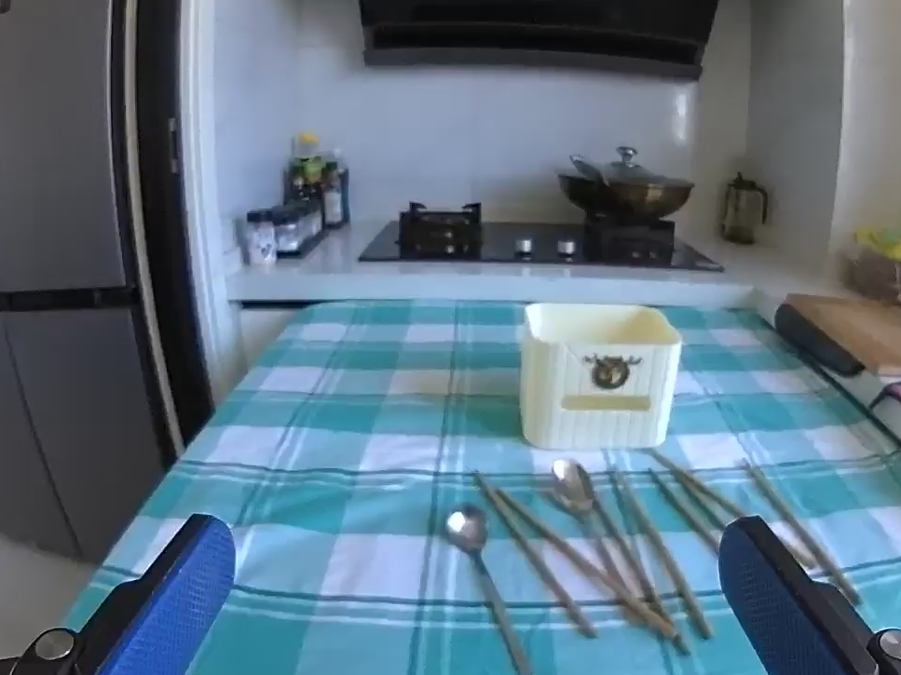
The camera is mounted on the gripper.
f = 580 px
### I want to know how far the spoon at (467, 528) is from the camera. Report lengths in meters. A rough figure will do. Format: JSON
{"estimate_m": 0.47}

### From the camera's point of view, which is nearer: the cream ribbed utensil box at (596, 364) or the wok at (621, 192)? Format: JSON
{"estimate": "cream ribbed utensil box"}

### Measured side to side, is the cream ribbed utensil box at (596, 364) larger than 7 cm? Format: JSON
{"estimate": true}

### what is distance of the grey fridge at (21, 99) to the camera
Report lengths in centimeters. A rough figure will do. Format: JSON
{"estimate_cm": 82}

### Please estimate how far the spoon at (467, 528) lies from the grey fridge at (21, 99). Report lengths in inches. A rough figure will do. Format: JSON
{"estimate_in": 47}

